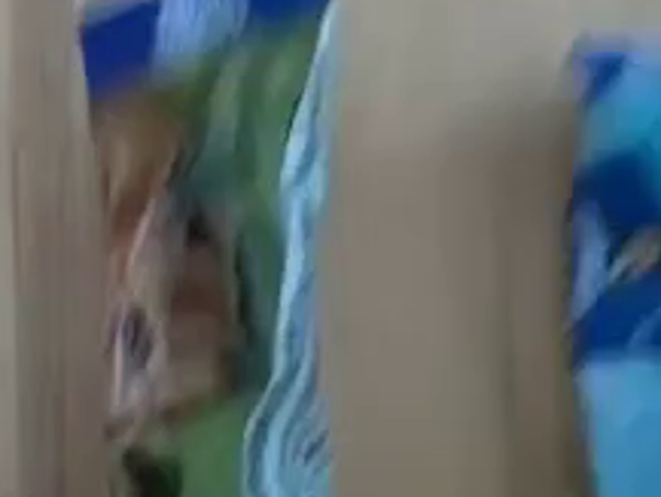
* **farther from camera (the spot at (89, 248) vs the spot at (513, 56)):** the spot at (513, 56)
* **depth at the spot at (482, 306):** 182 millimeters
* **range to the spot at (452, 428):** 174 millimeters
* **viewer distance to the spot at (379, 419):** 171 millimeters
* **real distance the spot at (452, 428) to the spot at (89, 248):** 70 millimeters
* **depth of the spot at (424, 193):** 185 millimeters
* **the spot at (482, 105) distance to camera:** 192 millimeters
